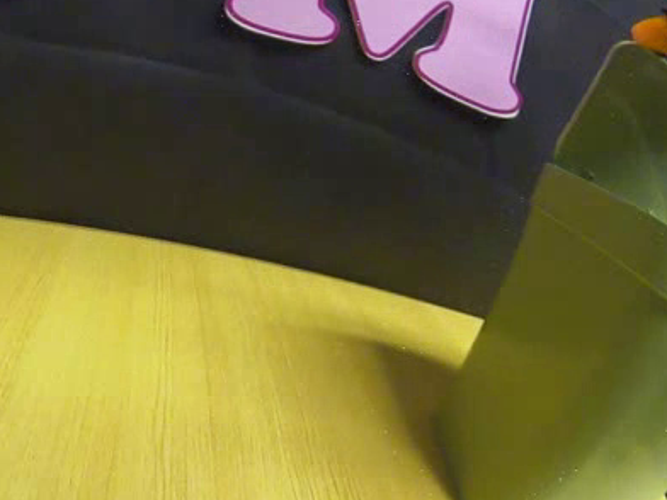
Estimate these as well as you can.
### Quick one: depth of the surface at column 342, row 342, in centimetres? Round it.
Approximately 61 cm.

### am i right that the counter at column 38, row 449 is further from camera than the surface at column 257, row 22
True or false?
false

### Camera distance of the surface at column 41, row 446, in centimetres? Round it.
Maybe 28 cm.

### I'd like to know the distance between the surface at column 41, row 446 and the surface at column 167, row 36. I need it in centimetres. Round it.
That's roughly 47 cm.

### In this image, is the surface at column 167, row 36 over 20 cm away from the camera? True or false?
true

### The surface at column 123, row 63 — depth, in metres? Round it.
Looks like 0.53 m.

